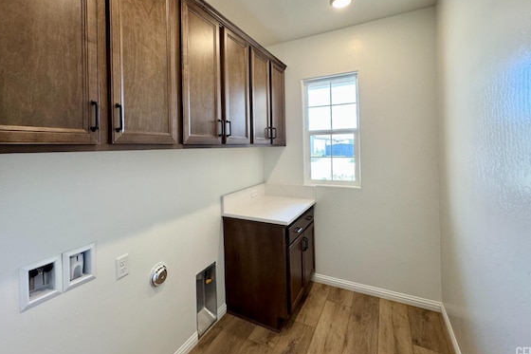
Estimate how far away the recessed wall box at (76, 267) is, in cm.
120.7
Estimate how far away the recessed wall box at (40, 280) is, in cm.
108.4
